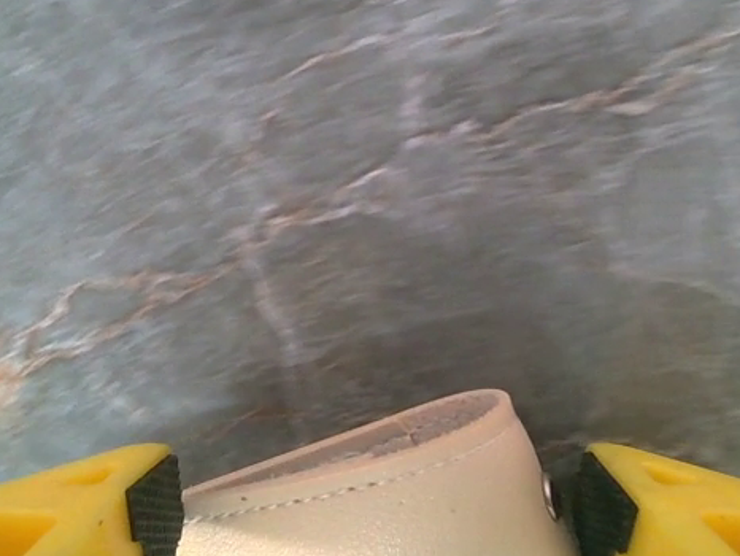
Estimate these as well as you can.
Q: Need to know if the surface at 404,48 is further from the camera than the surface at 111,293. True or false?
A: false
Q: Estimate the distance between the camera and the card holder at pixel 369,545. I need it in millimeters.
A: 90
Q: Tell me if the surface at 248,134 is nearer to the camera than 50 mm. True or false?
A: false
Q: Which is nearest the camera out of the surface at 488,111 and the surface at 118,364?
A: surface at 488,111
Q: Taking depth into account, what's the distance between the surface at 118,364 and the card holder at pixel 369,545? I need it in millimeters.
A: 55
Q: Depth to the surface at 394,274, please. I need it in millimeters.
A: 95
Q: Check: the surface at 413,26 nearer than 200 mm to camera? True or false?
A: true
